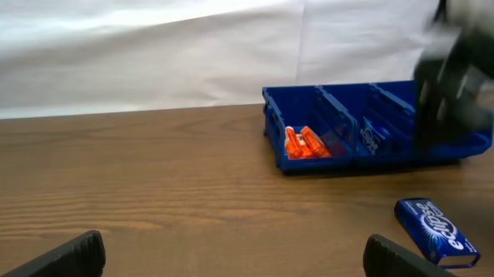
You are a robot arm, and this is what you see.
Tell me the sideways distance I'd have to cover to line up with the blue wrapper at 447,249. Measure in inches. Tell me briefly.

Best guess: 7.9 inches right.

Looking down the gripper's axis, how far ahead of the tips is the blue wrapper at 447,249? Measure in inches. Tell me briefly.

Looks like 5.0 inches.

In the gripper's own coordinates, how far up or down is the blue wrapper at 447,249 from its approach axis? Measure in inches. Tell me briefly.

Approximately 4.9 inches down.

